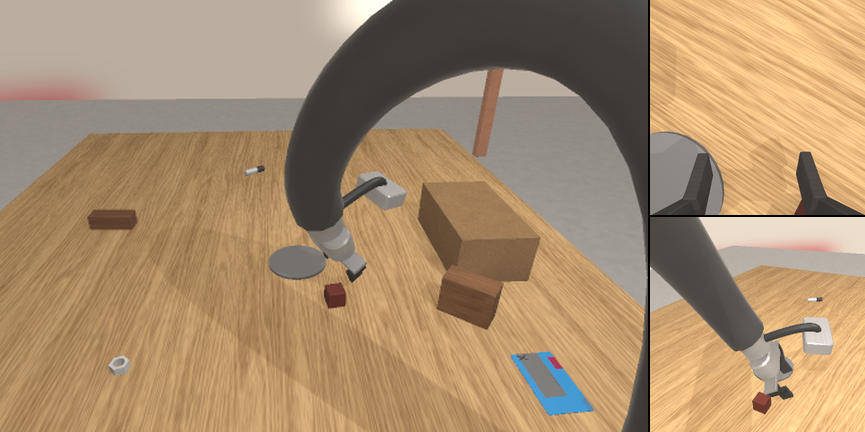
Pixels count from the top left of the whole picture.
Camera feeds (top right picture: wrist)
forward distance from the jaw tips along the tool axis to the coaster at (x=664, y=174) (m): 0.019
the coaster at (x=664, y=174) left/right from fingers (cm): left by 7.3
